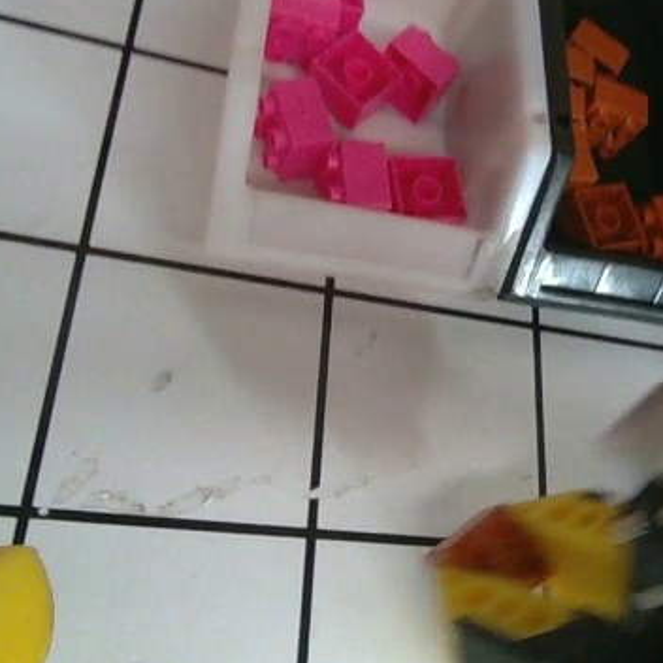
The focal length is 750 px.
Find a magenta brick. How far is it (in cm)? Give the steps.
Pixel: (426, 66)
Edge pixels: (389, 100), (438, 45)
Apparent size = √((438 − 389)² + (100 − 45)²) = 74 px
Physical size ≈ 3.4 cm
Distance = focal length × physical size ÷ apparent size = 750 × 3.4 ÷ 74 = 34.5 cm
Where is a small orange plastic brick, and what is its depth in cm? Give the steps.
Pixel: (588, 34)
Edge pixels: (577, 29), (623, 61)
Apparent size = √((623 − 577)² + (61 − 29)²) = 56 px
Physical size ≈ 3.0 cm
Distance = focal length × physical size ÷ apparent size = 750 × 3.0 ÷ 56 = 40.2 cm
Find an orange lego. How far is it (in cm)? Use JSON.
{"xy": [598, 213], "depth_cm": 35.8}
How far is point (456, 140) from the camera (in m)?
0.351
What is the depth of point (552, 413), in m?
0.336
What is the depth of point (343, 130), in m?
0.347
